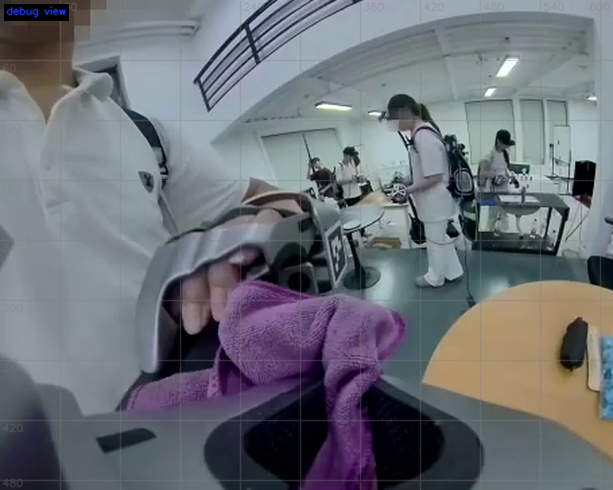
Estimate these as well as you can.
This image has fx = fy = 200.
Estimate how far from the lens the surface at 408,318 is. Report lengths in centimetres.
Maybe 149cm.

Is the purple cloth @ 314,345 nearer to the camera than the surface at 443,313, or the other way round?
It's the purple cloth @ 314,345.

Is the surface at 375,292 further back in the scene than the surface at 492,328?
yep

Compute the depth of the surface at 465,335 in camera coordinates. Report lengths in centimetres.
Roughly 43cm.

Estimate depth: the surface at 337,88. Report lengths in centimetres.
About 337cm from the camera.

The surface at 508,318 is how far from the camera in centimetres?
The depth is 40cm.

